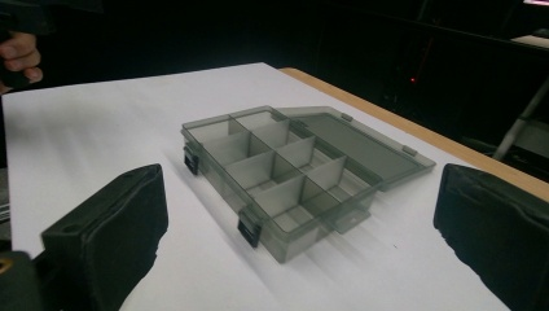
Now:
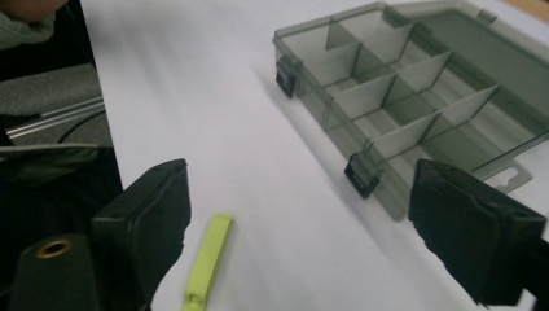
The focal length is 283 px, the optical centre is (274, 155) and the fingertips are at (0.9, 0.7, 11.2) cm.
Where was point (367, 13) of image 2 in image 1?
[258, 113]
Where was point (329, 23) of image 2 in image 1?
[228, 120]
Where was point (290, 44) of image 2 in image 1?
[194, 133]
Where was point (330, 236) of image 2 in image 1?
[224, 284]
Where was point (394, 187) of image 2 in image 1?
[277, 236]
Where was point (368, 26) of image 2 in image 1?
[260, 122]
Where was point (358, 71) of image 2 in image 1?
[252, 153]
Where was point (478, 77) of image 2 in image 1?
[335, 152]
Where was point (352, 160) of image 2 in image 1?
[241, 214]
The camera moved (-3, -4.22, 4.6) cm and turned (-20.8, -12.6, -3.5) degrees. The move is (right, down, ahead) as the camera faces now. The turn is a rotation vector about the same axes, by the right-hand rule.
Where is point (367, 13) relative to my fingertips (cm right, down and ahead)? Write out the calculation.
In image 1: (258, 113)
Lens distortion: small
Without the rotation = (258, 113) rotated by (20.8, 12.6, 3.5) degrees = (330, -4)
Disparity in x = 330 − 367 = -37 px
Pixels from centre = 330 − 274 = 56 px
Depth = (focal length × move right − pixels from centre × move ahead) / disparity = (283 × (-3) − 56 × 4.6) / (-37) = (-849 − 257.6) / (-37) = -1106.6 / (-37) = 29.9 cm
Right of the camera ≈ 10.0 cm
Down from the camera ≈ -15.1 cm
Offset = (right, down, depth) − fingertips = (10.0, -15.1, 29.9) − (0.9, 0.7, 11.2) = (9.1, -15.8, 18.7) cm
Between the fingers? no
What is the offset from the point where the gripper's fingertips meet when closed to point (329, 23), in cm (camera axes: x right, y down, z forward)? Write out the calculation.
In image 1: (228, 120)
Lens distortion: small
Without the rotation = (228, 120) rotated by (20.8, 12.6, 3.5) degrees = (295, 5)
Disparity in x = 295 − 329 = -34 px
Pixels from centre = 295 − 274 = 21 px
Depth = (focal length × move right − pixels from centre × move ahead) / disparity = (283 × (-3) − 21 × 4.6) / (-34) = (-849 − 96.6) / (-34) = -945.6 / (-34) = 27.8 cm
Right of the camera = (x − centre x) × depth / focal length = (329 − 274) × 27.8 / 283 = 5.4 cm
Down from the camera = (y − centre y) × depth / focal length = (23 − 155) × 27.8 / 283 = -13.0 cm
Offset = (right, down, depth) − fingertips = (5.4, -13.0, 27.8) − (0.9, 0.7, 11.2) = (4.5, -13.7, 16.6) cm
Between the fingers? no
